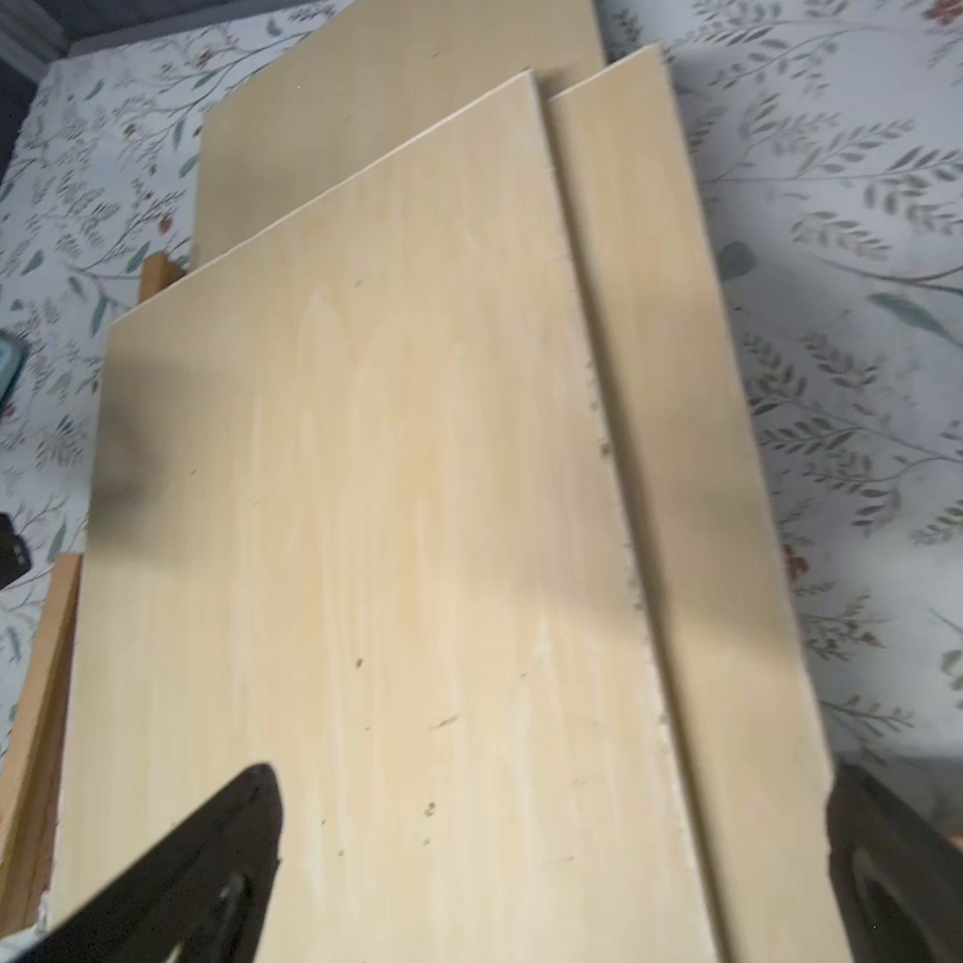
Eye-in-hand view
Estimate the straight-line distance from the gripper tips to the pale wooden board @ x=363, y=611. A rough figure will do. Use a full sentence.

The gap from the gripper tips to the pale wooden board @ x=363, y=611 is around 6in.

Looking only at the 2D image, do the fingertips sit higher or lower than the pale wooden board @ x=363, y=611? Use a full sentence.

In the 2D image, the fingertips appear lower than the pale wooden board @ x=363, y=611.

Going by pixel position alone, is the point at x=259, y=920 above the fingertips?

No.

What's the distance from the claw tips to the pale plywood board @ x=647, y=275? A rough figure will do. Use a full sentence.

From the end effector fingertips to the pale plywood board @ x=647, y=275 it is 7in.

